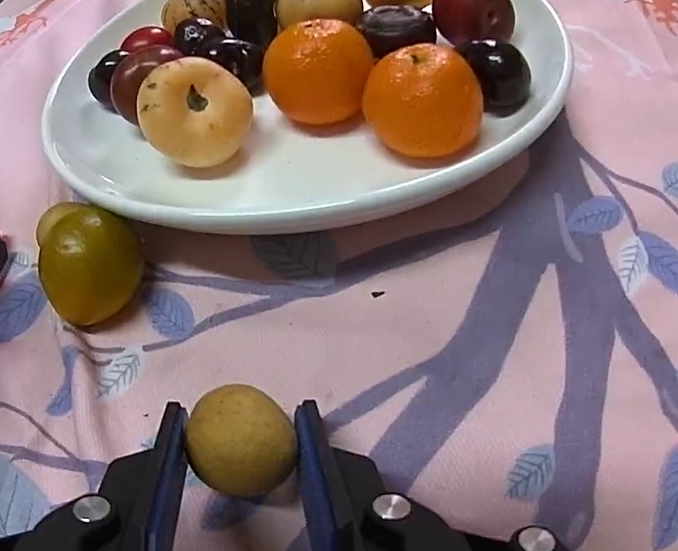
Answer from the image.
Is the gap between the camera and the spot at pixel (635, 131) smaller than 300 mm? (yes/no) Yes.
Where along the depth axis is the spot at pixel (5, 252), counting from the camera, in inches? 7.1 in.
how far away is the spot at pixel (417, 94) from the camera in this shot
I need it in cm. 15.8 cm.
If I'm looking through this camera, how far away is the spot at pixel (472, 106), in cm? 16.1 cm.
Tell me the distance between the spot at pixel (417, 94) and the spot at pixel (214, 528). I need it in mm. 151 mm.
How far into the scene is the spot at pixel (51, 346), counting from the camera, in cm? 15.8 cm.
